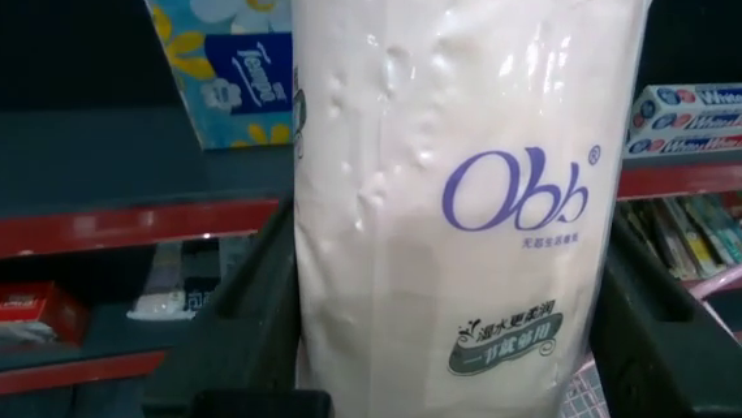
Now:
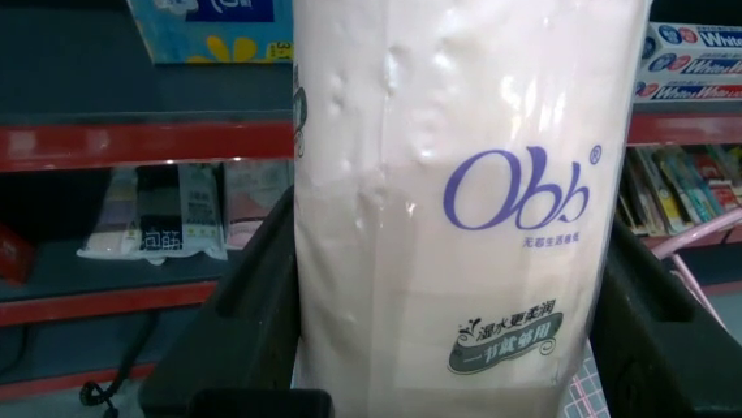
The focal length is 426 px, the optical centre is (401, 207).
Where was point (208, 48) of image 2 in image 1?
[249, 134]
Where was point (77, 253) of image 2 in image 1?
[127, 314]
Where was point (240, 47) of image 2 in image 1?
[276, 132]
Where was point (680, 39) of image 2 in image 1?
[678, 100]
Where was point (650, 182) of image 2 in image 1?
[676, 225]
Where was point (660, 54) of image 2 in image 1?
[661, 114]
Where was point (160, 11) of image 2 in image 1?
[210, 108]
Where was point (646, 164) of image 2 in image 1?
[670, 207]
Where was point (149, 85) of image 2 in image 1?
[198, 169]
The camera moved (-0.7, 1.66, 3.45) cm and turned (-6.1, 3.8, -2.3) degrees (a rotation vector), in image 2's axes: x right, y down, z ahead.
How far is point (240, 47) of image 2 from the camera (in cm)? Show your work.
Match in image 1: (276, 132)
Lens distortion: small
Corrected for the turn = (276, 132) rotated by (6.1, -3.8, 2.3) degrees = (245, 76)
Disparity in y = 76 - 47 = 29 px
Pixels from centre = 76 - 207 = -131 px
Depth = (focal length · move down - pixels from centre · move ahead) / disparity = (426 · 1.66 - (-131) · 3.45) / 29 = (707.16 - (-451.95)) / 29 = 1159.11 / 29 = 40.0 cm
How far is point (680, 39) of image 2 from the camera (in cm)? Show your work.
Match in image 1: (678, 100)
Lens distortion: small
Corrected for the turn = (678, 100) rotated by (6.1, -3.8, 2.3) degrees = (652, 66)
Disparity in x = 652 - 680 = -28 px
Pixels from centre = 652 - 401 = 251 px
Depth = (focal length · move right - pixels from centre · move ahead) / disparity = (426 · (-0.7) - 251 · 3.45) / (-28) = (-298.2 - 865.95) / (-28) = -1164.15 / (-28) = 41.6 cm
